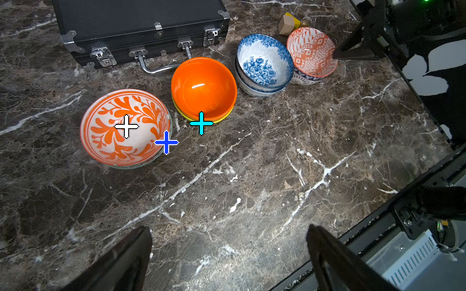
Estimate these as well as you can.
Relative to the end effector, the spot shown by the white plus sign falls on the left.
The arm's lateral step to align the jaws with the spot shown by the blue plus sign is 91 millimeters left.
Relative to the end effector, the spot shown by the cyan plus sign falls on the left.
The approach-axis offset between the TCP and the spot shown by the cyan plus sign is 192 millimeters.
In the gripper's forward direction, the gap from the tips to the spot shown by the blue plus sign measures 150 millimeters.
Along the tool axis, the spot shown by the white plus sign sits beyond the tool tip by 190 millimeters.
